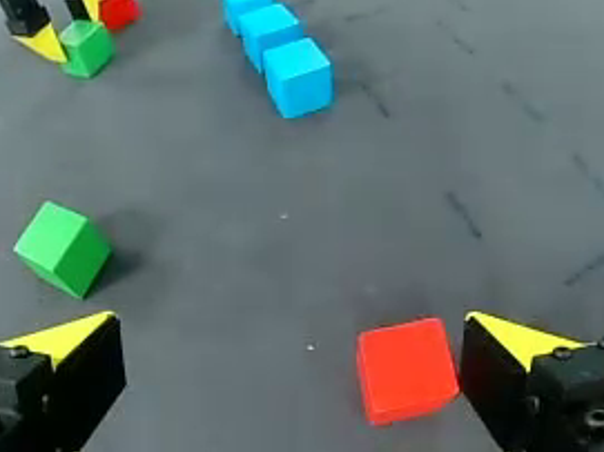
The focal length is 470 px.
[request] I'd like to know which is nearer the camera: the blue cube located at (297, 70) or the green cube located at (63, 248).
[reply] the green cube
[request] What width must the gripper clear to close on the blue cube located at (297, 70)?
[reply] approx. 1.4 inches
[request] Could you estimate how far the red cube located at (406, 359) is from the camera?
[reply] approx. 5.8 inches
